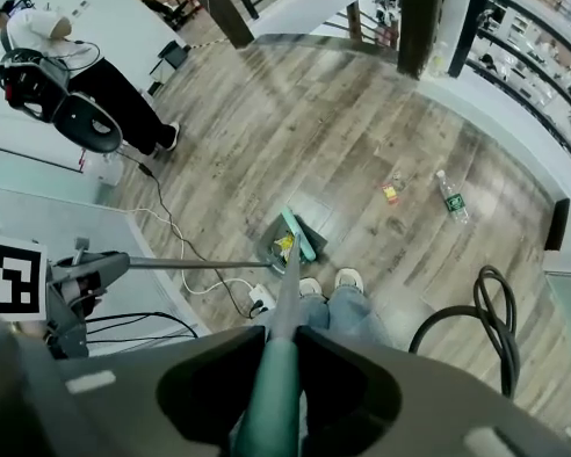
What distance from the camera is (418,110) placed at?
0.645 meters

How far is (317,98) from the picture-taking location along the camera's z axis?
83.3cm

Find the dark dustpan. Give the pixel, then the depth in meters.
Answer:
(275,233), 0.799 meters

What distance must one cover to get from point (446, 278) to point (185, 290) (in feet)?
4.437

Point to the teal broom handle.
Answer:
(277, 334)

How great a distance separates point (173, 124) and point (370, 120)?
1.490 m

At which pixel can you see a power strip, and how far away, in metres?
(257, 295), 0.756 metres

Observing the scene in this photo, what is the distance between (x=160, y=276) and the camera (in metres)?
1.040

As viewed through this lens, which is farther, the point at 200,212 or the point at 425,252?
the point at 200,212

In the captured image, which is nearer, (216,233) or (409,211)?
(409,211)

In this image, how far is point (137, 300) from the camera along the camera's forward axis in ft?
2.559

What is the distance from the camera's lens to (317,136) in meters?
0.800

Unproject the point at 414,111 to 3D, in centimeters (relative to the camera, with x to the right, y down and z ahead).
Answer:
(61.0, -56.7, 65.1)

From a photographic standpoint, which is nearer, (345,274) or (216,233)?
(345,274)

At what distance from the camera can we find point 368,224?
2.200ft

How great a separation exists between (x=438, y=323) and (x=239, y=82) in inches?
70.59

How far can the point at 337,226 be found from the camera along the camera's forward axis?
0.713 meters

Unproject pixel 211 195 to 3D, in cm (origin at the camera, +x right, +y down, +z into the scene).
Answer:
(-42.8, -19.7, 97.8)

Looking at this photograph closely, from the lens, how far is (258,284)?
767mm

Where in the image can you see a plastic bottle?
(453, 198)

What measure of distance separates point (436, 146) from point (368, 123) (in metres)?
0.326

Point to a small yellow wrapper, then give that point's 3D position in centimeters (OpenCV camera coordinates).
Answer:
(391, 190), at (43.1, -15.9, 65.2)
